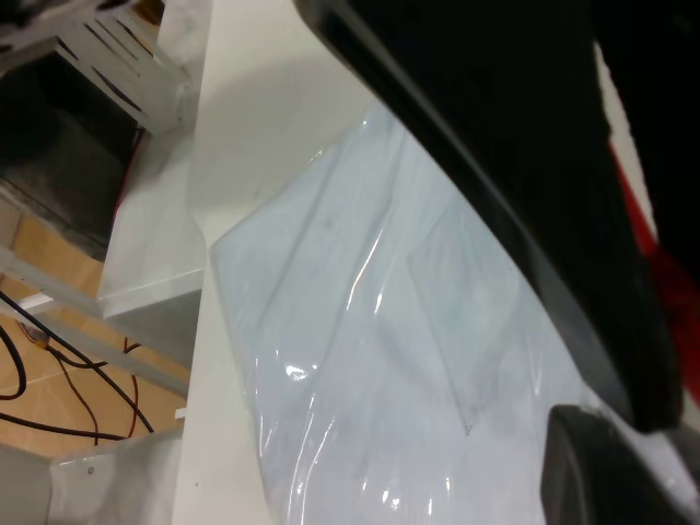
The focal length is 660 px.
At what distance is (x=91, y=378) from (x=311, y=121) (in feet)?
4.634

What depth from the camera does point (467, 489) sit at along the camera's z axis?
0.799 feet

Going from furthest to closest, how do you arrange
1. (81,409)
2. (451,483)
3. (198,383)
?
(81,409)
(198,383)
(451,483)

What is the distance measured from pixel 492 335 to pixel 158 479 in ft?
1.899

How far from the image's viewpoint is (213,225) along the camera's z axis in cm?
38.8

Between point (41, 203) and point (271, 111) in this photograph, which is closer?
point (271, 111)

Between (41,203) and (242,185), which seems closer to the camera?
(242,185)

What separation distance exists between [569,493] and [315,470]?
0.652 feet

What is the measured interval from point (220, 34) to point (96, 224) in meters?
0.697

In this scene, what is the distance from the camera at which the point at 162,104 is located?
106.8 centimetres

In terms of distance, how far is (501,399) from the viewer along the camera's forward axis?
0.248 m

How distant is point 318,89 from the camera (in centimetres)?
38.5

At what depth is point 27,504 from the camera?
78.5 centimetres

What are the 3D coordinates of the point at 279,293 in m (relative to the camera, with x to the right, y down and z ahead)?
(-0.031, 0.012, 0.320)

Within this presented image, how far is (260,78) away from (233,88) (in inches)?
1.00

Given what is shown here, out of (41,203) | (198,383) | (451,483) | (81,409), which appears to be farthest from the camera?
(81,409)

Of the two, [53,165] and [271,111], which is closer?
[271,111]

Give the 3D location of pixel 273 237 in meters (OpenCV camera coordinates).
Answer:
(-0.036, -0.015, 0.339)

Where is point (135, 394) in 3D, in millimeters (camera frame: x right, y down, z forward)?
(-462, 280, 1480)

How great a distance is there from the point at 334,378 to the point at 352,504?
2.12 inches

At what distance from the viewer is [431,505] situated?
249mm

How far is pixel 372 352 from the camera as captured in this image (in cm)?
28.9

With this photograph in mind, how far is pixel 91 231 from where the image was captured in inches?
42.92
